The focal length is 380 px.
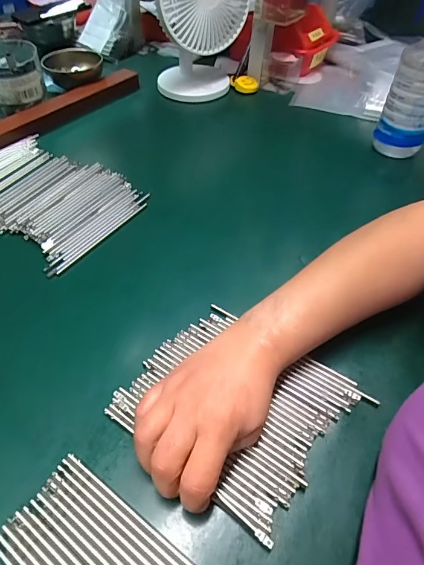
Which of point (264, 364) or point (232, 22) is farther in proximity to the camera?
point (232, 22)

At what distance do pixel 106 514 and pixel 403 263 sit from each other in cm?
29.4

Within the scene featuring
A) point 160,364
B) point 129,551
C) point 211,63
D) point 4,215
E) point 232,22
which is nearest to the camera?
point 129,551

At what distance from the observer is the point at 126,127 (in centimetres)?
75.3

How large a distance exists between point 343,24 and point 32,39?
0.70 metres

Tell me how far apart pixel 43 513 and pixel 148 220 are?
0.68 meters

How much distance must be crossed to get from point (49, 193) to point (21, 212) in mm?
46

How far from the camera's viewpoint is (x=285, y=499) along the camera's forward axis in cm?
27.8

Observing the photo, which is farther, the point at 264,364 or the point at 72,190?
the point at 72,190

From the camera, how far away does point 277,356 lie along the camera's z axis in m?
0.29

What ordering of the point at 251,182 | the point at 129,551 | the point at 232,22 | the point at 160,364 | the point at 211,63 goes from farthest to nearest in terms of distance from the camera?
the point at 251,182 → the point at 211,63 → the point at 232,22 → the point at 160,364 → the point at 129,551

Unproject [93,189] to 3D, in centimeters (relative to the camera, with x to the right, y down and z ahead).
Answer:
(-15.6, -12.3, 48.5)

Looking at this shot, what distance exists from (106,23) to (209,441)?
2.929ft

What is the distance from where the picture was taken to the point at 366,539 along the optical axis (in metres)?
0.24

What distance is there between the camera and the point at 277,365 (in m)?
0.29

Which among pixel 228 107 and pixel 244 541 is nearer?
pixel 244 541

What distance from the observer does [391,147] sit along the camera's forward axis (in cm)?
55.3

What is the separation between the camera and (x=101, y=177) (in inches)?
19.72

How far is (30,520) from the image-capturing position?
10.34 inches

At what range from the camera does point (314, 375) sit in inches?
13.17

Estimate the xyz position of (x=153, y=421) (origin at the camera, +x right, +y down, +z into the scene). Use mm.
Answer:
(-40, 92, 260)

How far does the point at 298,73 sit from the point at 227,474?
690 mm

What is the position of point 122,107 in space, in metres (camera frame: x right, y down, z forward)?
(-0.174, -0.340, 0.705)
